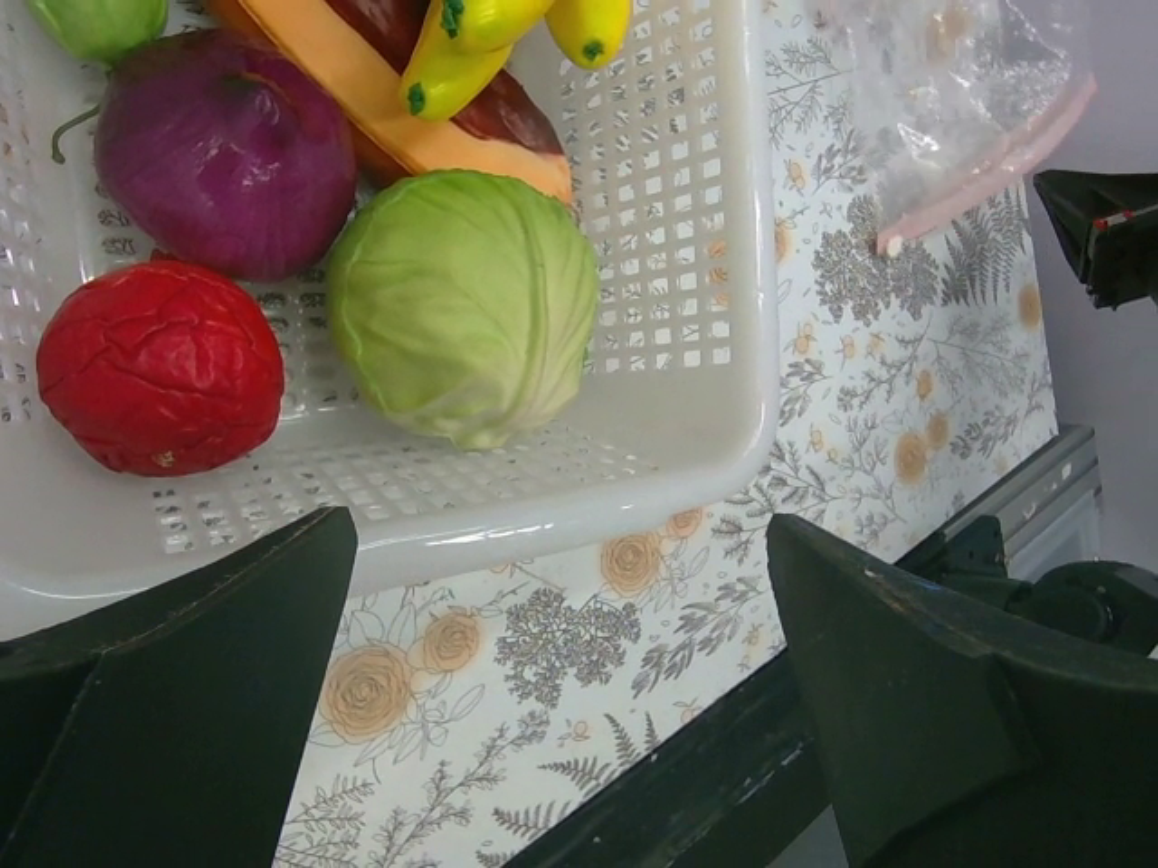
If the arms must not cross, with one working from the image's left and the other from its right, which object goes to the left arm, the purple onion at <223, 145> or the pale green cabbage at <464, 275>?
the purple onion

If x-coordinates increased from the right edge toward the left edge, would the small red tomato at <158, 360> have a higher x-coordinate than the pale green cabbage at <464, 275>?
yes

